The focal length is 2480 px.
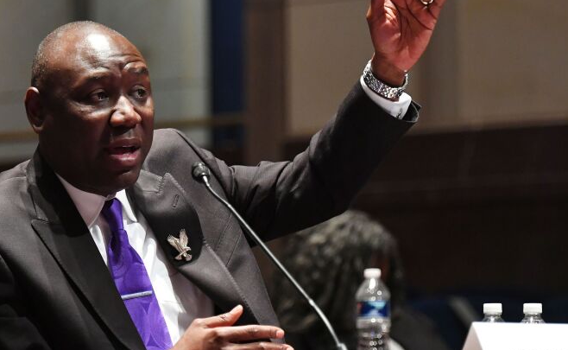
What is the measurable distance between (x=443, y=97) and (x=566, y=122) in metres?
1.06

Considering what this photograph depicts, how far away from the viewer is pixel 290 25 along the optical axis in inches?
591

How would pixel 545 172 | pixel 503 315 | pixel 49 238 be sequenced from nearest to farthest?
pixel 49 238 < pixel 503 315 < pixel 545 172

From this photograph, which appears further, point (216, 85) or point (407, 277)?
point (216, 85)

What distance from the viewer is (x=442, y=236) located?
14.1 m

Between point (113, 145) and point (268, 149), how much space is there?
10264mm

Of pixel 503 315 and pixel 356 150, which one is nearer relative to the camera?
pixel 356 150

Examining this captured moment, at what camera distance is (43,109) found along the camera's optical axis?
527 centimetres

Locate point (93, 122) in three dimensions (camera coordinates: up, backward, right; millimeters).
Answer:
(109, -5111, -393)

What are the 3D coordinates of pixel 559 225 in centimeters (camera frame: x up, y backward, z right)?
(-28, -1342, 149)

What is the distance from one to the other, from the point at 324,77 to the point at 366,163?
9.22m

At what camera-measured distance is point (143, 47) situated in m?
18.5

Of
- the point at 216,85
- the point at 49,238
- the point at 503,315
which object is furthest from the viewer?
the point at 216,85

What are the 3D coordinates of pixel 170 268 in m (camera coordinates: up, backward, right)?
(-0.21, -5.51, -0.25)

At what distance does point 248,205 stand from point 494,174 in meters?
7.93

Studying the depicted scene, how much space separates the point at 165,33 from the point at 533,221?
543cm

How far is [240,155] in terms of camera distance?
16827mm

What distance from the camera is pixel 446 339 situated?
10.2 metres

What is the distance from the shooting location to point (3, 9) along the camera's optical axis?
63.0 feet

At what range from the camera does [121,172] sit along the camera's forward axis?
5.19 metres

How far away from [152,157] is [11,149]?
13387 mm

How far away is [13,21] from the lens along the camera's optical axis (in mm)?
19189

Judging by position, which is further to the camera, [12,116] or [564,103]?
[12,116]
